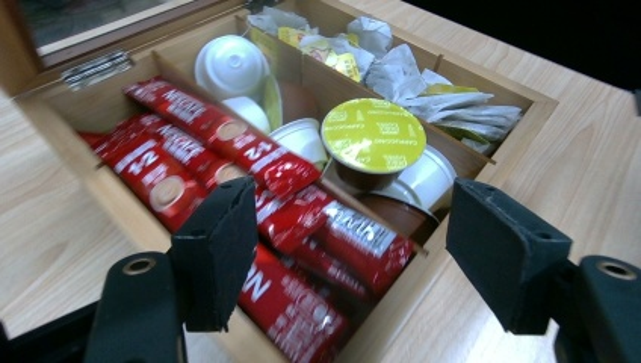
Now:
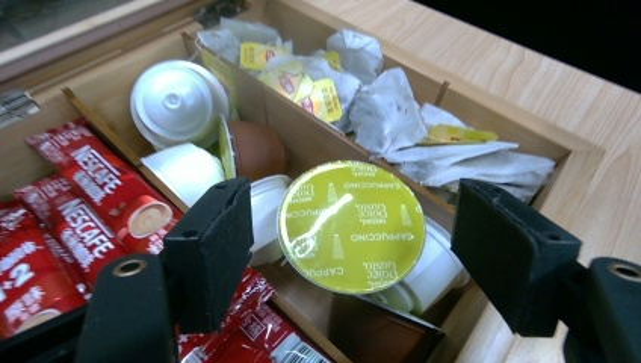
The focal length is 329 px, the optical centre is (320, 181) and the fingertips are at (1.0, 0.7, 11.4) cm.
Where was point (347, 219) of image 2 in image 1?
[371, 130]
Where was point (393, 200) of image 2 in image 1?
[403, 121]
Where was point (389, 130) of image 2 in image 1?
[397, 87]
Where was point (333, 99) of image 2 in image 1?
[353, 68]
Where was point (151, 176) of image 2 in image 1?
[226, 108]
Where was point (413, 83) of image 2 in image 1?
[416, 55]
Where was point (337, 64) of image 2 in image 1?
[356, 43]
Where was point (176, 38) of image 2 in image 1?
[231, 19]
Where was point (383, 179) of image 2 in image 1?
[395, 109]
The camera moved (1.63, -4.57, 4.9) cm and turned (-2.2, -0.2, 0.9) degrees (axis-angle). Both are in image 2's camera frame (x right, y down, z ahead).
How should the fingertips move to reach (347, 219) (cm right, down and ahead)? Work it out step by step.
Same point in image 1: (371, 130)
Lens distortion: small
With the camera's turn undone = (371, 130) rotated by (2.2, 0.2, -0.9) degrees = (372, 116)
Shift in y = 116 - 219 = -103 px
Pixels from centre = 116 - 181 = -65 px
Depth = (focal length * move down - pixels from centre * move ahead) / shift = (329 * (-4.57) - (-65) * 4.9) / (-103) = (-1503.53 - (-318.5)) / (-103) = -1185.03 / (-103) = 11.5 cm
Right of the camera = (x - centre x) * depth / focal length = (347 - 320) * 11.5 / 329 = 0.9 cm
Down from the camera = (y - centre y) * depth / focal length = (219 - 181) * 11.5 / 329 = 1.3 cm
Offset = (right, down, depth) - fingertips = (0.9, 1.3, 11.5) - (1.0, 0.7, 11.4) = (-0.1, 0.6, 0.1) cm
Would the fingertips close on that exact spot? yes
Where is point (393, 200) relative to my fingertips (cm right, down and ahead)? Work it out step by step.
Same point in image 1: (403, 121)
Lens distortion: small
With the camera's turn undone = (403, 121) rotated by (2.2, 0.2, -0.9) degrees = (404, 106)
Shift in y = 106 - 200 = -94 px
Pixels from centre = 106 - 181 = -75 px
Depth = (focal length * move down - pixels from centre * move ahead) / shift = (329 * (-4.57) - (-75) * 4.9) / (-94) = (-1503.53 - (-367.5)) / (-94) = -1136.03 / (-94) = 12.1 cm
Right of the camera = (x - centre x) * depth / focal length = (393 - 320) * 12.1 / 329 = 2.7 cm
Down from the camera = (y - centre y) * depth / focal length = (200 - 181) * 12.1 / 329 = 0.7 cm
Offset = (right, down, depth) - fingertips = (2.7, 0.7, 12.1) - (1.0, 0.7, 11.4) = (1.7, 0.0, 0.7) cm
Would the fingertips close on that exact spot? maybe
